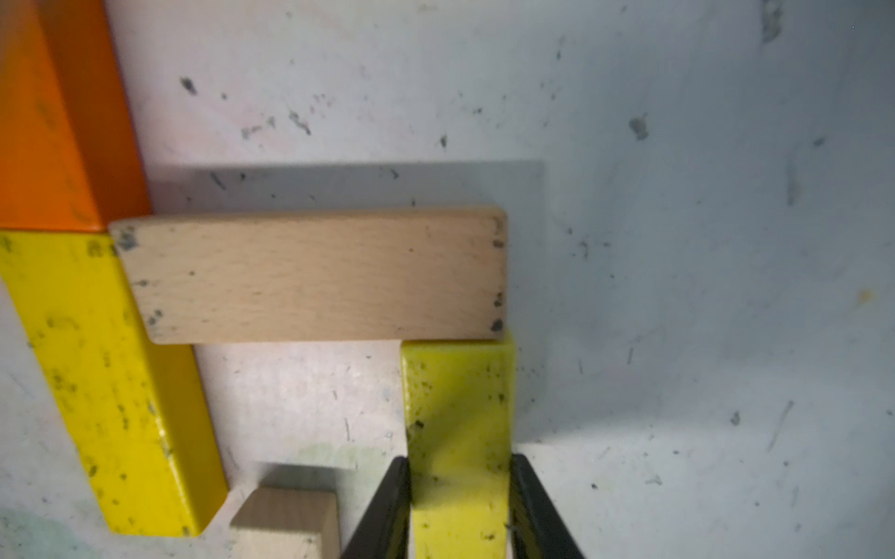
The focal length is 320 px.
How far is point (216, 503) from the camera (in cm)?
10.6
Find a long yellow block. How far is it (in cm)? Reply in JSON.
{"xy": [458, 375], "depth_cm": 7.9}
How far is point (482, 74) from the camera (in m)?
0.07
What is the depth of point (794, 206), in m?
0.08
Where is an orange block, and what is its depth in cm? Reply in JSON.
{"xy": [82, 160], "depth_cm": 6.7}
